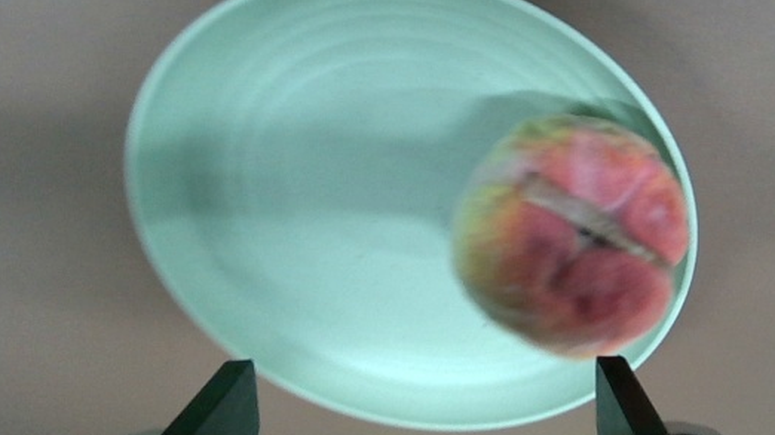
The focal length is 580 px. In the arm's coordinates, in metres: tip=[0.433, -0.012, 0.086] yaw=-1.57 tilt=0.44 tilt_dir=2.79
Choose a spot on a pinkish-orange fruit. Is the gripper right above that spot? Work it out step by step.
Pinkish-orange fruit: pixel (572, 226)
Going straight down, the gripper lands at: (459, 245)
Error right in the picture ~ 0.040 m
Error up in the picture ~ 0.016 m
Picture right, in the arm's axes = (cos(yaw), sin(yaw)) = (cos(-1.57), sin(-1.57)) = (0.001, -1.000)
Picture up, in the arm's axes = (-sin(yaw), cos(yaw)) = (1.000, 0.001)
Move = error right * picture right + error up * picture up = 0.040 * (0.001, -1.000) + 0.016 * (1.000, 0.001) = (0.016, -0.040) m
New position = tip + move = (0.433, -0.012) + (0.016, -0.040) = (0.449, -0.052) m
Length of the move = sqrt(0.016**2 + (-0.040)**2) = 0.043 m
Lined up (within 0.02 m)? 0.043 >= 0.02, so no
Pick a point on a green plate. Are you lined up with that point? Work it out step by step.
Green plate: pixel (311, 126)
Going straight down, the gripper lands at: (459, 245)
Error right in the picture ~ -0.065 m
Error up in the picture ~ 0.030 m
Picture right, in the arm's axes = (cos(yaw), sin(yaw)) = (cos(-1.57), sin(-1.57)) = (0.001, -1.000)
Picture up, in the arm's axes = (-sin(yaw), cos(yaw)) = (1.000, 0.001)
Move = error right * picture right + error up * picture up = -0.065 * (0.001, -1.000) + 0.030 * (1.000, 0.001) = (0.030, 0.065) m
New position = tip + move = (0.433, -0.012) + (0.030, 0.065) = (0.463, 0.053) m
Length of the move = sqrt(0.030**2 + 0.065**2) = 0.072 m
Lined up (within 0.02 m)? 0.072 >= 0.02, so no
